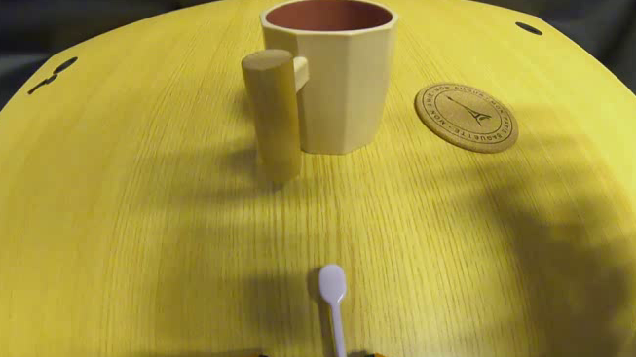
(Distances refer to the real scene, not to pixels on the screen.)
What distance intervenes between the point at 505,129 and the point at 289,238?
199 millimetres

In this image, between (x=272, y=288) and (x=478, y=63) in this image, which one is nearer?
(x=272, y=288)

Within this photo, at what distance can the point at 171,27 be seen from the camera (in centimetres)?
36.8

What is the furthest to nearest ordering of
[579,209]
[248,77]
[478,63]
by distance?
[478,63]
[579,209]
[248,77]

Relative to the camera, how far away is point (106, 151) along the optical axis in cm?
21.6

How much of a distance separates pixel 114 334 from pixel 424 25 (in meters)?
0.461

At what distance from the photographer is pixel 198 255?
0.159m

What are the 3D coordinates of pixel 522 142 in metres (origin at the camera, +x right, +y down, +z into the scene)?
(0.165, -0.041, 0.215)

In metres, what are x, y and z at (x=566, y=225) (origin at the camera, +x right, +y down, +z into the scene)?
(0.175, 0.028, 0.167)

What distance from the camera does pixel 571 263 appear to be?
0.488 feet

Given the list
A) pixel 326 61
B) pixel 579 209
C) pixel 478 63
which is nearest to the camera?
pixel 326 61

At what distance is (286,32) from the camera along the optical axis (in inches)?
5.19

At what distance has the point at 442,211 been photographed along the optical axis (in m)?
0.174

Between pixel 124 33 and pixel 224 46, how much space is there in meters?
0.263

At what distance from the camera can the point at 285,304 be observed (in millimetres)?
142

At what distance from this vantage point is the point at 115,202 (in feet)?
0.603

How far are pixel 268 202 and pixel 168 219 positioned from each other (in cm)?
6.4

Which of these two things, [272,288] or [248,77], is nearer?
[248,77]

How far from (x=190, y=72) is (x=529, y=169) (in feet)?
1.024

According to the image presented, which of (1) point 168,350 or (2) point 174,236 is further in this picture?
(2) point 174,236

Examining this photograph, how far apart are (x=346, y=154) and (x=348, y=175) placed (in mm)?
19

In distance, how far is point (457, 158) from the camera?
0.663ft

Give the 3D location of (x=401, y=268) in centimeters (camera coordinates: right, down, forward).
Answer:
(4.4, 5.3, 15.2)
